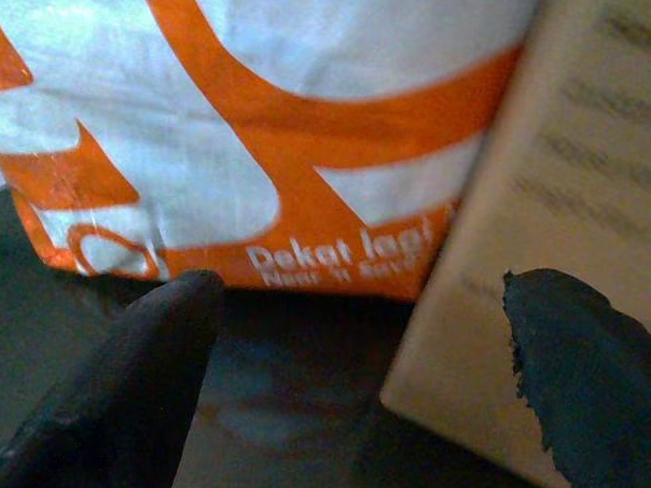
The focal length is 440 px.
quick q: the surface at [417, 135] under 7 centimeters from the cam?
No.
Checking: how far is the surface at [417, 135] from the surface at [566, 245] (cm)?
Close to 7.9 centimeters.
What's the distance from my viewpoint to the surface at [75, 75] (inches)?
I'd estimate 7.1 inches.
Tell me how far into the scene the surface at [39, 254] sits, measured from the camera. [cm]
Its depth is about 28.2 centimeters.
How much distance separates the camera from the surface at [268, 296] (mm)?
Looks like 288 millimeters.
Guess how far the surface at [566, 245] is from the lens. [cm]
About 12.0 centimeters from the camera.
